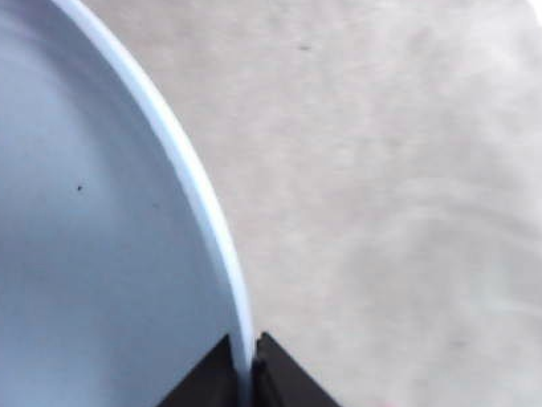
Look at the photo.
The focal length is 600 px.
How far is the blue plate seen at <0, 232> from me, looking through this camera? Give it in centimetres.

The range from the camera to the blue plate seen at <0, 232> is 16.5 cm.

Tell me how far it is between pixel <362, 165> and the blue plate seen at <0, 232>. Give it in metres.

The blue plate seen at <0, 232> lies at a distance from pixel <362, 165> of about 0.323 m.

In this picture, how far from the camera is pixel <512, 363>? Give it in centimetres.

From the lens, pixel <512, 363> is about 47.4 cm away.

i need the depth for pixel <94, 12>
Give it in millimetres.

The camera is separated from pixel <94, 12> by 364 mm.

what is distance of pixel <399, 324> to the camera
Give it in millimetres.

The camera is separated from pixel <399, 324> by 419 mm.

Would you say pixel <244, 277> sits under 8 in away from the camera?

No

